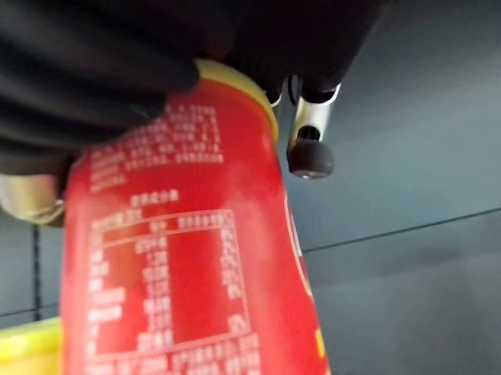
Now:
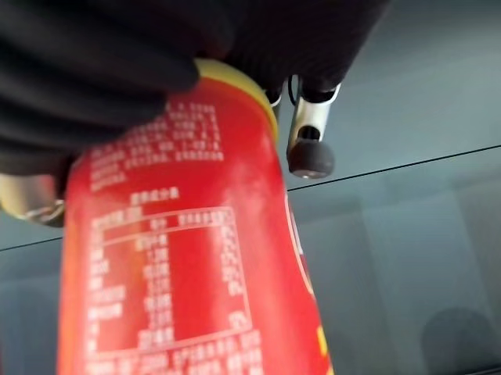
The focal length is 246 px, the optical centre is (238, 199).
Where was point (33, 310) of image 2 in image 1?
hidden
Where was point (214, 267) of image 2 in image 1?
moved
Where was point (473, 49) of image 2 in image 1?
out of view
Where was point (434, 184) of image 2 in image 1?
out of view
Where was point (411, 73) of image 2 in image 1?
[493, 100]
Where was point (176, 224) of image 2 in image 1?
moved
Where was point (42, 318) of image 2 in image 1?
hidden
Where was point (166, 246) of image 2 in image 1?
moved
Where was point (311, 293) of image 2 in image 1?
on the gripper
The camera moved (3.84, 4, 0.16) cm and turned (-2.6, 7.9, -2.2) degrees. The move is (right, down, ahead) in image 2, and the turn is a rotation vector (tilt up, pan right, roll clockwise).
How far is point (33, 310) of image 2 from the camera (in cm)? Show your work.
Same point in image 1: hidden, so can't triangulate
Depth ≈ 30.3 cm
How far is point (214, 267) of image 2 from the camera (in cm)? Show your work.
Same point in image 1: it moved, so can't triangulate
Depth ≈ 5.5 cm
